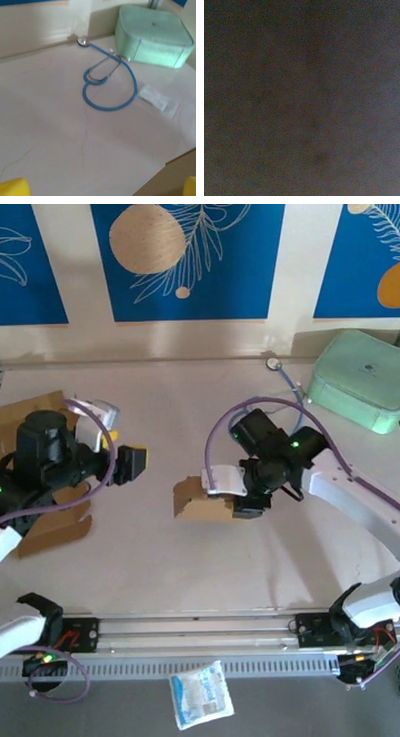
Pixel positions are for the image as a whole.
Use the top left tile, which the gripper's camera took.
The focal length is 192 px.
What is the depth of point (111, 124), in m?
0.48
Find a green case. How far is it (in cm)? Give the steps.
Position in the image: (154, 36)
Edge pixels: (115, 29), (193, 44)
Apparent size = sqrt((193 - 115)**2 + (44 - 29)**2) = 79 px
Real size ~ 27.7 cm
Depth = focal length * real size / apparent size = 192 * 27.7 / 79 = 67.3 cm
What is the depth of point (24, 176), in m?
0.36
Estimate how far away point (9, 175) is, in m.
0.36
